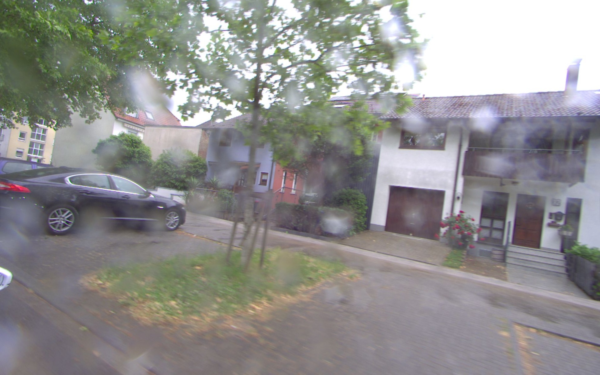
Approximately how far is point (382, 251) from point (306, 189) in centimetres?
927

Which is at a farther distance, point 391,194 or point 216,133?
point 216,133

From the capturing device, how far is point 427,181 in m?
13.7

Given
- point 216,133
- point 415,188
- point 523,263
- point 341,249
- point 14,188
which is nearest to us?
point 14,188

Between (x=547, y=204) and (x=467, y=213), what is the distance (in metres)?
2.84

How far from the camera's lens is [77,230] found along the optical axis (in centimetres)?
751

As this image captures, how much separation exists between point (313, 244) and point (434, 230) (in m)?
6.28

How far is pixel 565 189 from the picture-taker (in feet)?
40.0

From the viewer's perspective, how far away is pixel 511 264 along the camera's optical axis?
11.1m

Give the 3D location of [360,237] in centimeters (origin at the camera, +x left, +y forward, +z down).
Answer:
(-247, 1282, 168)

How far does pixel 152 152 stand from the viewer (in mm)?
28546

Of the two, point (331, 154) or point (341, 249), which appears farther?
point (331, 154)

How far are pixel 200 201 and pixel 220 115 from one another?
38.8 feet

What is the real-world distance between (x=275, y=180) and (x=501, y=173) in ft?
43.0

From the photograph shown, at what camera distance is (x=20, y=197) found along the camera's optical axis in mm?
6032

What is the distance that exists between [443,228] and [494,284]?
468 cm

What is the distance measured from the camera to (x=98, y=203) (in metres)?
7.22

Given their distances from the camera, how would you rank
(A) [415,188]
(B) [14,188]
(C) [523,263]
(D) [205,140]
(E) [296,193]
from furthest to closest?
(D) [205,140]
(E) [296,193]
(A) [415,188]
(C) [523,263]
(B) [14,188]

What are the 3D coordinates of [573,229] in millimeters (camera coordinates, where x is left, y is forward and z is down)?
(-9942, 11277, 1192)

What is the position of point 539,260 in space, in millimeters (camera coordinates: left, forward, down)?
(-8613, 11156, 2247)

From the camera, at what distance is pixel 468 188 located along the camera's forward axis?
13939 mm

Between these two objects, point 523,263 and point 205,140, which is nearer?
point 523,263

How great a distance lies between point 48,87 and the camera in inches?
638
